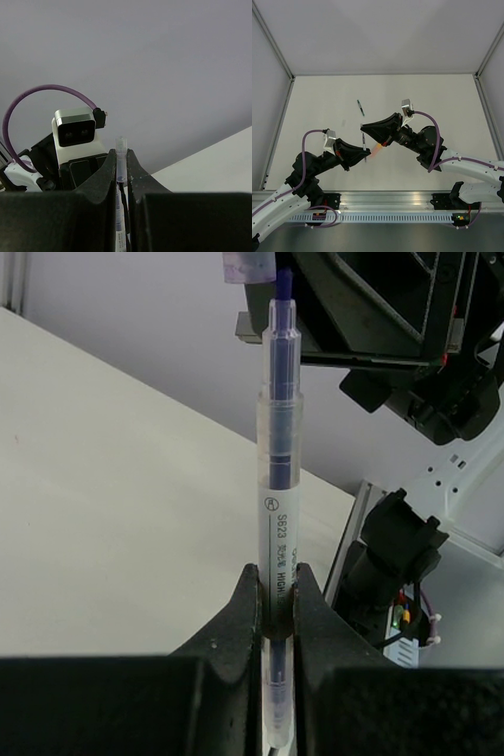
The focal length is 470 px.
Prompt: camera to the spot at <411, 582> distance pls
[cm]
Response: 50.2 centimeters

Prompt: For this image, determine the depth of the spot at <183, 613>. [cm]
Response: 46.9 centimeters

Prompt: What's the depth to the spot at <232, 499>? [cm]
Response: 65.3 centimeters

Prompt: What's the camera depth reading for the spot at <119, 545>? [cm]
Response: 51.0 centimeters

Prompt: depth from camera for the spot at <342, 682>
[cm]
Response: 3.3 centimeters

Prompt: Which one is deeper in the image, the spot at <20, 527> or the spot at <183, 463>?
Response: the spot at <183, 463>

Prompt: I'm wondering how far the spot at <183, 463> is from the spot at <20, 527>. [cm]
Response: 25.1 centimeters

